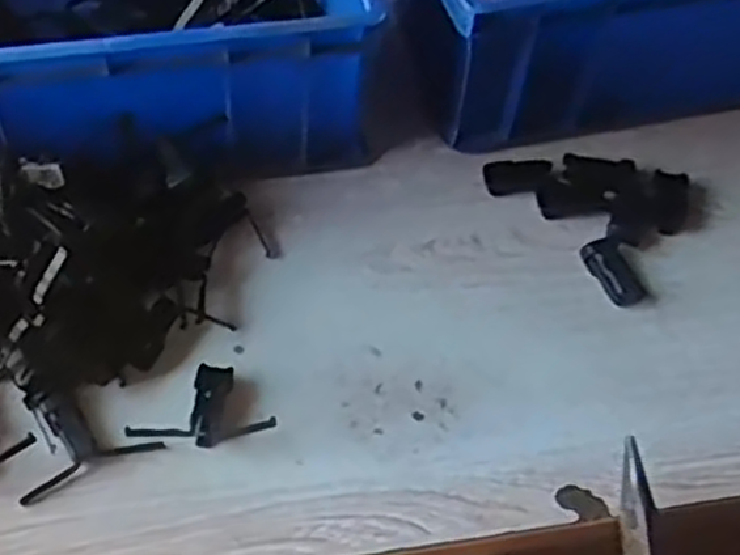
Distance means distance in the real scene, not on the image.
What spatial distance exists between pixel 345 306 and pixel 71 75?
21.8 cm

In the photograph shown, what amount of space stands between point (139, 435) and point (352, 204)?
0.727ft

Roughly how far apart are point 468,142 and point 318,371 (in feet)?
0.708

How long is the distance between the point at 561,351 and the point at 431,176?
0.160 m

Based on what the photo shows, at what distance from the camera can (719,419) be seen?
0.563m

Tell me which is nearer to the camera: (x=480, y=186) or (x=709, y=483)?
(x=709, y=483)

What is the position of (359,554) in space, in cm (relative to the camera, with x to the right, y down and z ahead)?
(-0.6, 14.4, 49.1)

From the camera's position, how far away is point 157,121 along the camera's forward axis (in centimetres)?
59.2

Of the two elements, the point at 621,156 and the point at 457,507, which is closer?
the point at 457,507

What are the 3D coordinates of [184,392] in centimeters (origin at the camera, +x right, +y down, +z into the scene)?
(-10.6, 6.5, 52.5)

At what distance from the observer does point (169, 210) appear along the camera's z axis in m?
0.607

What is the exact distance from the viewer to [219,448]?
51.9 centimetres

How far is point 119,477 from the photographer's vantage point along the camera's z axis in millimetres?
507

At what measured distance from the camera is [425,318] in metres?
0.587

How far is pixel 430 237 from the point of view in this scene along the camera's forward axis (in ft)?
2.067

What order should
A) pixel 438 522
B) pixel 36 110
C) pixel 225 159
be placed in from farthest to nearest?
pixel 225 159 > pixel 36 110 > pixel 438 522

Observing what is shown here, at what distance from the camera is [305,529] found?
0.496 m

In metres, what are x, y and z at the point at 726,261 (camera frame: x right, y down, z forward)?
(0.224, -0.010, 0.637)

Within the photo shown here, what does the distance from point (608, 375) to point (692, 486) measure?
0.252 ft

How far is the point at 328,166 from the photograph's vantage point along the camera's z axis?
650 millimetres

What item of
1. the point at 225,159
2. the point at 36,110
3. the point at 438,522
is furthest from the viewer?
the point at 225,159

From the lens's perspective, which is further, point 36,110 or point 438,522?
point 36,110

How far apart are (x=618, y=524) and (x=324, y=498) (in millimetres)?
153
